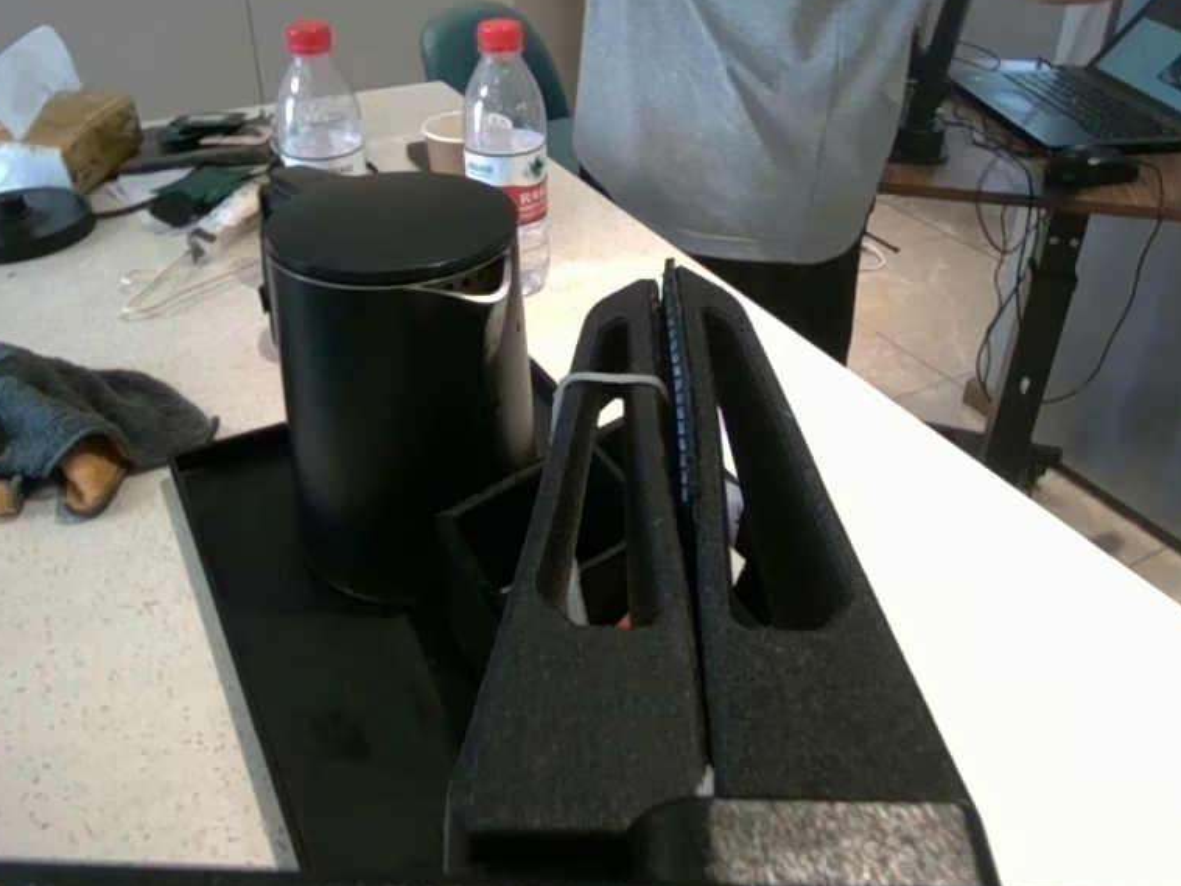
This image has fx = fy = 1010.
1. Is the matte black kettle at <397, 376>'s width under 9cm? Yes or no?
no
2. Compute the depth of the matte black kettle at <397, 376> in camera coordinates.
About 17.7in from the camera.
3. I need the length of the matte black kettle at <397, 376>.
It measures roughly 7.4in.
